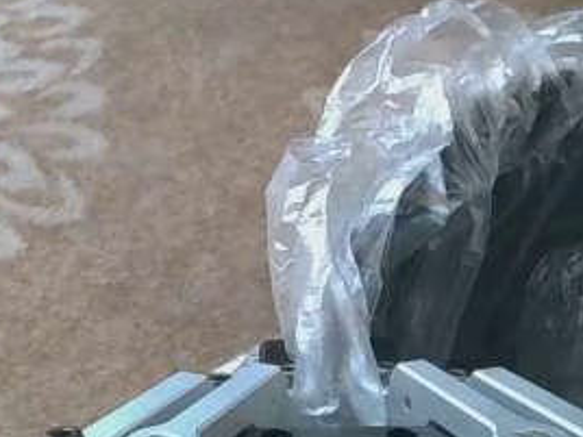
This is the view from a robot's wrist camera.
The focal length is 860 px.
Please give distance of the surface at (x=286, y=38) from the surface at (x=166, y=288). approximately 25.8cm
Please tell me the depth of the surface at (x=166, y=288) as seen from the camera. approximately 49.7cm
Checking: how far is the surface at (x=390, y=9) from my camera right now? approximately 71.9cm
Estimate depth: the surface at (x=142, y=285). approximately 49.5cm
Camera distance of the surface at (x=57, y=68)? approximately 60.0cm
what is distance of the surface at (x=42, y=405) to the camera approximately 43.8cm
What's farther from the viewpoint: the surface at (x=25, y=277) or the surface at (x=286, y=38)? the surface at (x=286, y=38)
